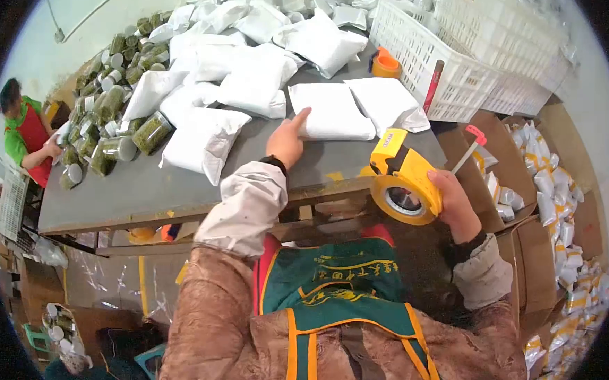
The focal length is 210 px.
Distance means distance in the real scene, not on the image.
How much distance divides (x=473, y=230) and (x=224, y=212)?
42.0 centimetres

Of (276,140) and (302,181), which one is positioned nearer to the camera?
(276,140)

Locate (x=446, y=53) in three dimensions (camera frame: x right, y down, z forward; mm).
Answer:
(395, -378, 400)

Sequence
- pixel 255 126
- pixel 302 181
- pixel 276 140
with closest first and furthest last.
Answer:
pixel 276 140
pixel 302 181
pixel 255 126

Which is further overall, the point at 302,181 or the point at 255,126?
the point at 255,126

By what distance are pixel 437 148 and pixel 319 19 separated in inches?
21.67

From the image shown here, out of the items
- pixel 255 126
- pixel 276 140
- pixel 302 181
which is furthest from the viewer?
pixel 255 126

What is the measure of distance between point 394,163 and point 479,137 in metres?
0.542

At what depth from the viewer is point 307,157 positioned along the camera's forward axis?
526mm

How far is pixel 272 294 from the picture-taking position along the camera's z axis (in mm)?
529

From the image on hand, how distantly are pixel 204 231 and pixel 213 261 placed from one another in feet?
0.165

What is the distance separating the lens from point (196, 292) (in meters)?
0.207

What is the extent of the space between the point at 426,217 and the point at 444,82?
45.7cm

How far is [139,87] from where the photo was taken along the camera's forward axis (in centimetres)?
42.5

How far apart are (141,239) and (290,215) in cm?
75.9

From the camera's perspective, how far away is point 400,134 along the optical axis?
0.296m

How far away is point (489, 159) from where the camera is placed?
90.3 cm

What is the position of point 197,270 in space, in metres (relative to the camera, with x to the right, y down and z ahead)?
(-0.133, 0.101, 0.227)

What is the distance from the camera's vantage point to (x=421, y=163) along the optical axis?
302 mm

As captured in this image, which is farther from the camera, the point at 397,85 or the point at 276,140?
the point at 397,85

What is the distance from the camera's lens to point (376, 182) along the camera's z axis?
15.11 inches

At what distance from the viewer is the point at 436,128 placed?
2.644ft

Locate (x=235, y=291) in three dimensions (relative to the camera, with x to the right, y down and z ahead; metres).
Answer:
(-0.086, 0.127, 0.236)
